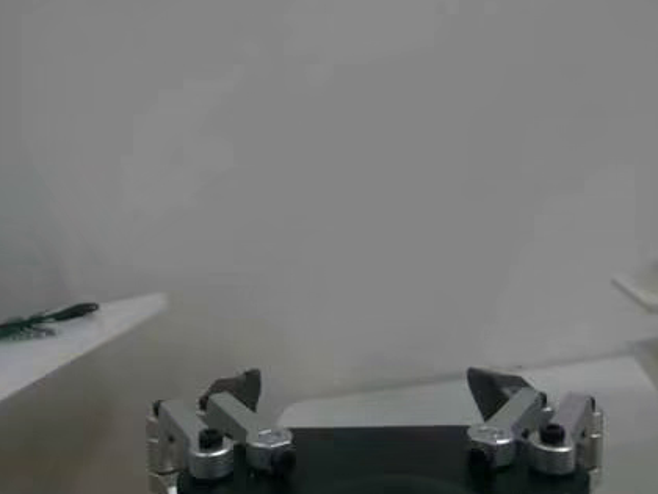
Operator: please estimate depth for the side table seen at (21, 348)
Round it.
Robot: The side table seen at (21, 348) sits about 52 centimetres away.
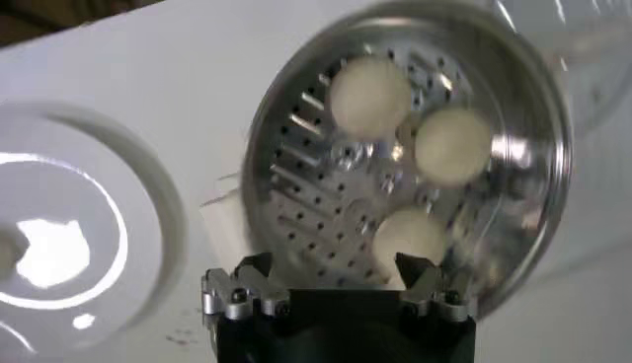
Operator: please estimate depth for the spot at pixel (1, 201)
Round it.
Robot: The spot at pixel (1, 201) sits about 39 centimetres away.
